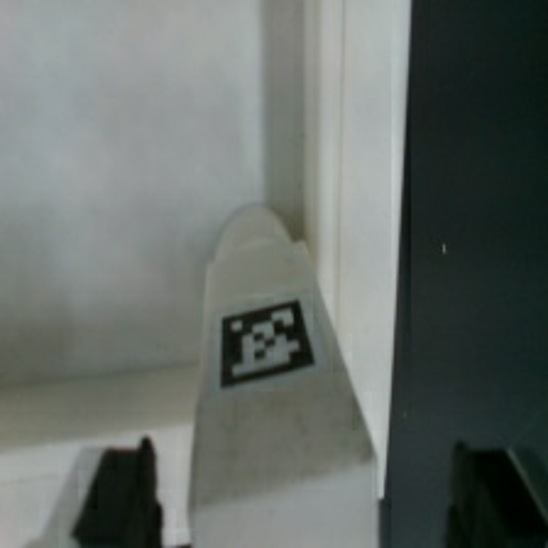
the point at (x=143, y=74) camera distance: 13 centimetres
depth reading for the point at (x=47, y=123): 13 centimetres
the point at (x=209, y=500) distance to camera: 6 centimetres
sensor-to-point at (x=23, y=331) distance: 14 centimetres
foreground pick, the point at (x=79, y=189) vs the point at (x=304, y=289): the point at (x=304, y=289)
